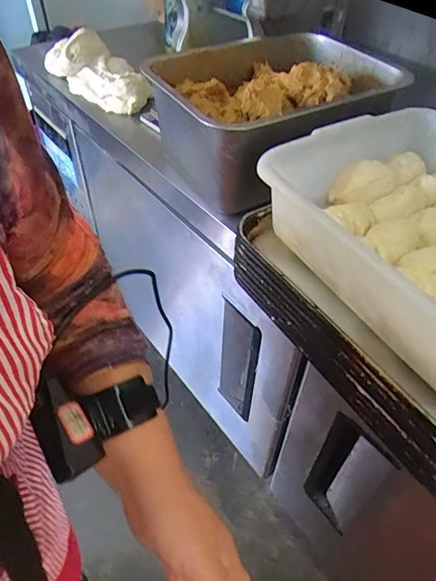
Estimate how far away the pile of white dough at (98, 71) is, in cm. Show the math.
Endpoints: (58, 40), (138, 112)
True span ≈ 22.2 cm
Apparent span = √((138 - 58)² + (112 - 40)²) = 108 px
Focal length ≈ 440 px
Depth = focal length · true span / apparent span = 440 · 22.2 / 108 = 90.4 cm
